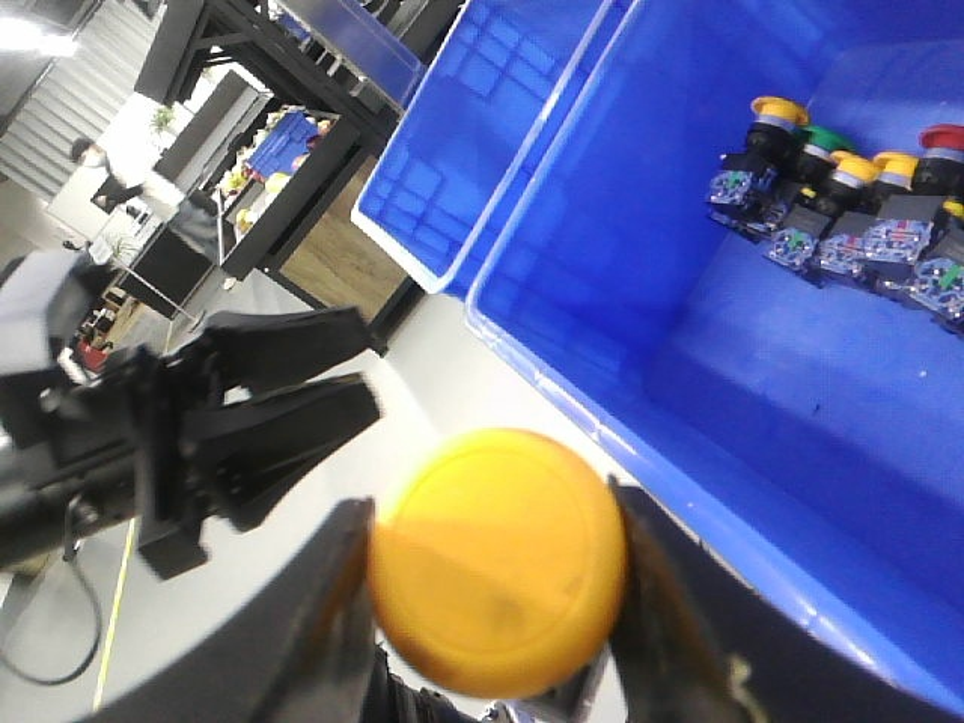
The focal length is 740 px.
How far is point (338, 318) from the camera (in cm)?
35.2
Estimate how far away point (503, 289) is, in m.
0.522
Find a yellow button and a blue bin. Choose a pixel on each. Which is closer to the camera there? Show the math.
Yellow button: at (497, 561), depth ≈ 10.2 cm
Blue bin: at (788, 413), depth ≈ 45.8 cm
Depths: 10.2 < 45.8
Closer to the camera: yellow button
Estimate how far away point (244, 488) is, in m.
0.301
